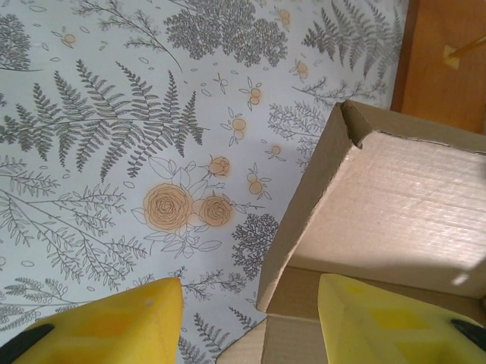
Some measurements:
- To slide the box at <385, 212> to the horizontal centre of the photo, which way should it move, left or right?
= left
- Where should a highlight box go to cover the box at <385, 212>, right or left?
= right
